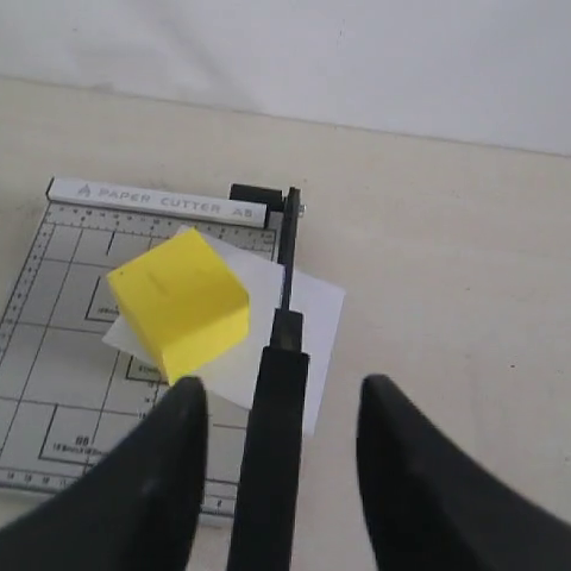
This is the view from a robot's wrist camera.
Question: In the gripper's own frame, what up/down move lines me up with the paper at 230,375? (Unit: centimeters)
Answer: down: 12.7 cm

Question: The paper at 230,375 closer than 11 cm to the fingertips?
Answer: no

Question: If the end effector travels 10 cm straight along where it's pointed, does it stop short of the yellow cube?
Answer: yes

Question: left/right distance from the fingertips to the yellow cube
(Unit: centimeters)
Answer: left: 5.5 cm

